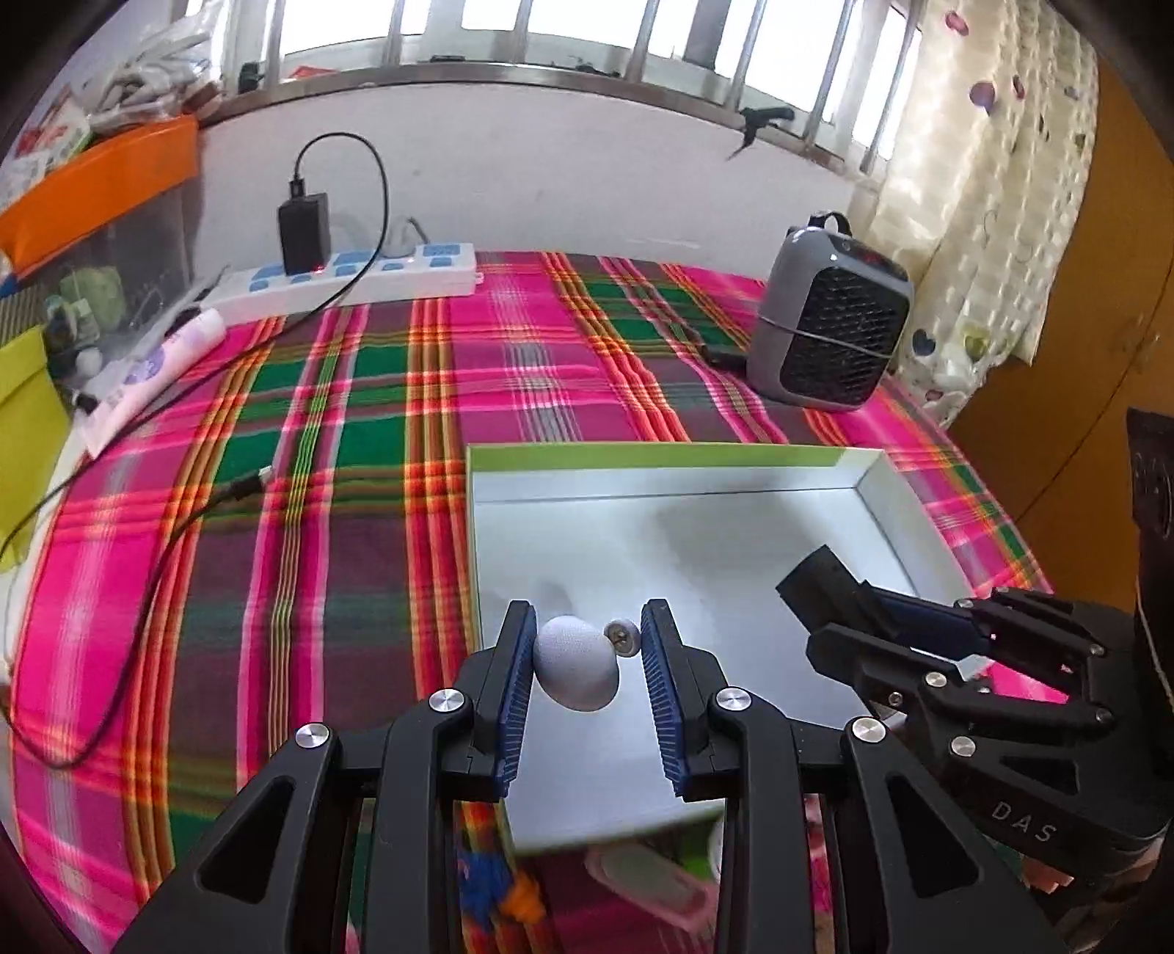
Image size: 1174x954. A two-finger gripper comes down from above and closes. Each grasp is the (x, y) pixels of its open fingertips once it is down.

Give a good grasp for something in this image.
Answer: [[600, 788], [602, 874]]

